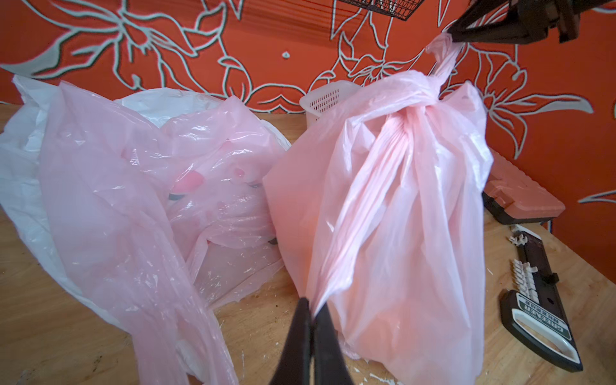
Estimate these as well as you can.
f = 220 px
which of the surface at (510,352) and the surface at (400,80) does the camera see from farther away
The surface at (510,352) is more distant.

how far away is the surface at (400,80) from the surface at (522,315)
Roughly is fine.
Best guess: 39 cm.

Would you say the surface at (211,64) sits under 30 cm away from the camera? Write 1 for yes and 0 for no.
0

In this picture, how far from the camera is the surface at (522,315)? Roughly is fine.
About 31 cm from the camera.

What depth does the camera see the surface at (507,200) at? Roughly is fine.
I'd say 48 cm.

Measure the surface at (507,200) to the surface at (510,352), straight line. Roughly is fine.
Somewhere around 31 cm.

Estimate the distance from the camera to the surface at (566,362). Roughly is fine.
It's roughly 28 cm from the lens.

